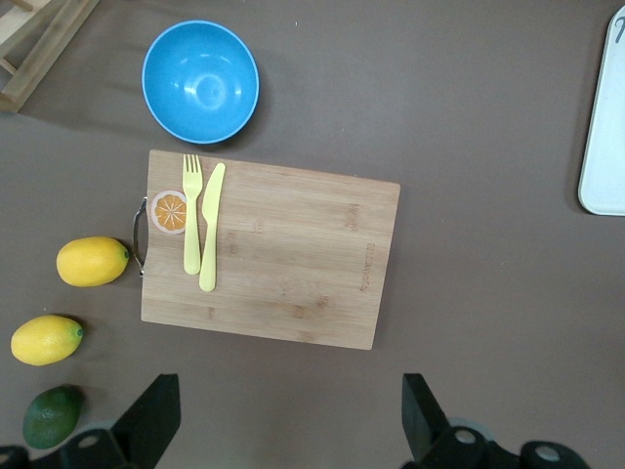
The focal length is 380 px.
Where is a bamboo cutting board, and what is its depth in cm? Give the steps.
Position in the image: (305, 236)
Edges: (149, 234), (386, 269)
Size in pixels = √((386 − 149)² + (269 − 234)²) = 240 px
Actual size ≈ 32.2 cm
Depth = focal length × actual size / size in pixels = 380 × 32.2 / 240 = 51.0 cm
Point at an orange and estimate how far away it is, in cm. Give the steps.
Position in the image: (168, 204)
Edges: (168, 191), (168, 233)
Size in pixels = 233 − 191 = 42 px
Actual size ≈ 5.6 cm
Depth = focal length × actual size / size in pixels = 380 × 5.6 / 42 = 50.7 cm
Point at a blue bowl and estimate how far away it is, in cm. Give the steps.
Position in the image: (200, 72)
Edges: (200, 21), (200, 143)
Size in pixels = 143 − 21 = 122 px
Actual size ≈ 13.6 cm
Depth = focal length × actual size / size in pixels = 380 × 13.6 / 122 = 42.4 cm
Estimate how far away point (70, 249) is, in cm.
47.4
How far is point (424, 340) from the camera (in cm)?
55.0
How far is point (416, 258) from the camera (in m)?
0.528
